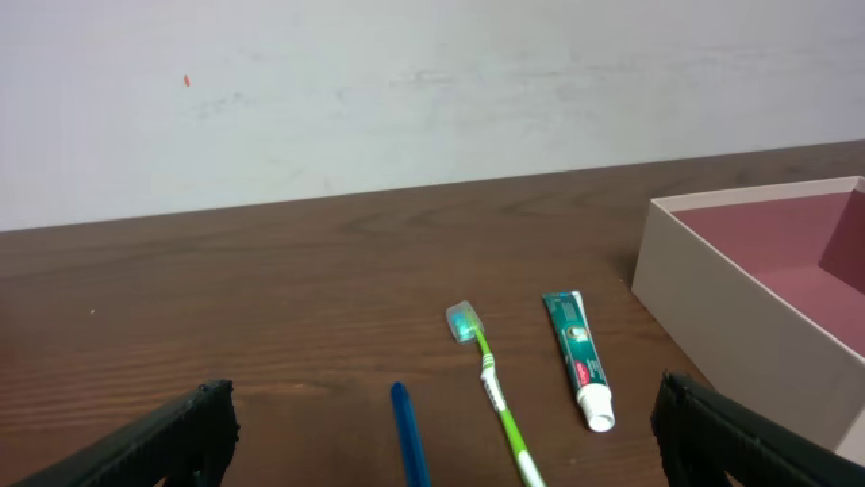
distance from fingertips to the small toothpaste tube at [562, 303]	29.1cm
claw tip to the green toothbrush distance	26.4cm
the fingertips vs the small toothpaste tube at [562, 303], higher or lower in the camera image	lower
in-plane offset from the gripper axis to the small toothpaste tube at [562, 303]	10.5cm to the right, 13.3cm down
